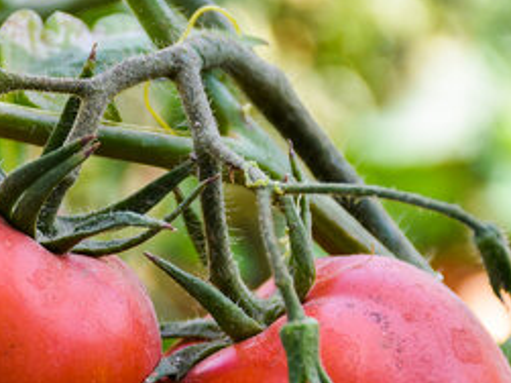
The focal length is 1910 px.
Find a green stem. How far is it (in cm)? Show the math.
Position in the image: (383, 194)
Edge pixels: (277, 184), (485, 223)
Apparent size = √((485 - 277)² + (223 - 184)²) = 212 px
Physical size ≈ 3.8 cm
Depth = focal length · physical size / apparent size = 1910 · 3.8 / 212 = 34.2 cm
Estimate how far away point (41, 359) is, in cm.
34.0
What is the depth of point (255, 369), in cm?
36.0
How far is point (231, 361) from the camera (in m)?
0.366
